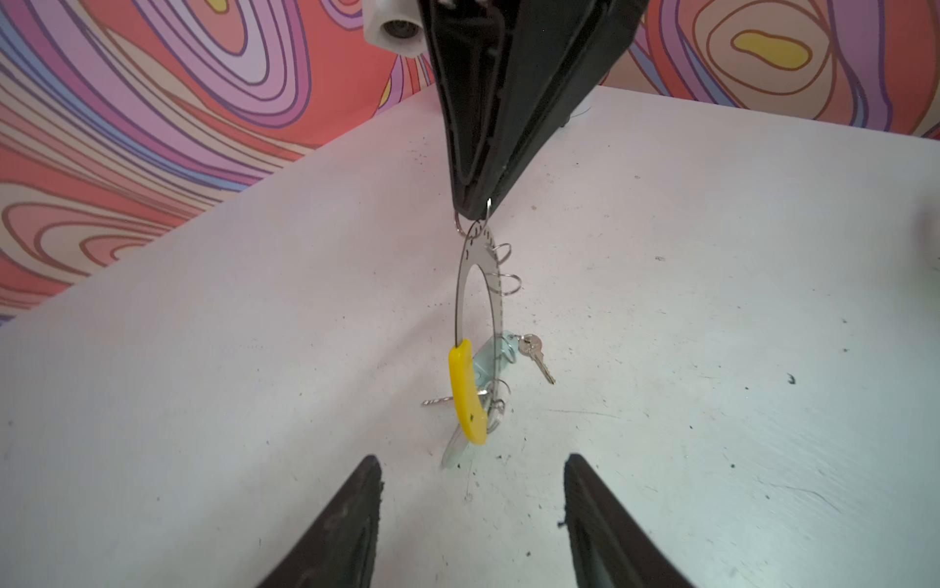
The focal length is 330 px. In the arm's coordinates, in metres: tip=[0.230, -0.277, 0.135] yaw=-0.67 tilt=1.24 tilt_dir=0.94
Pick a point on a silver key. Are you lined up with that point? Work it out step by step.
Silver key: at (530, 344)
Spot straight below the gripper: (495, 551)
Gap right in the picture ≈ 0.036 m
Gap up in the picture ≈ 0.123 m
Picture right, in the arm's axes = (cos(yaw), sin(yaw)) = (cos(-0.67), sin(-0.67)) = (0.784, -0.621)
Picture up, in the arm's axes = (-sin(yaw), cos(yaw)) = (0.621, 0.784)
Move = gap right × picture right + gap up × picture up = 0.036 × (0.784, -0.621) + 0.123 × (0.621, 0.784) = (0.105, 0.074) m
New position = tip + move = (0.230, -0.277) + (0.105, 0.074) = (0.335, -0.203) m
Distance to move = √(0.105² + 0.074²) = 0.128 m
Lined up (within 0.02 m)? 0.128 ≥ 0.02, so no
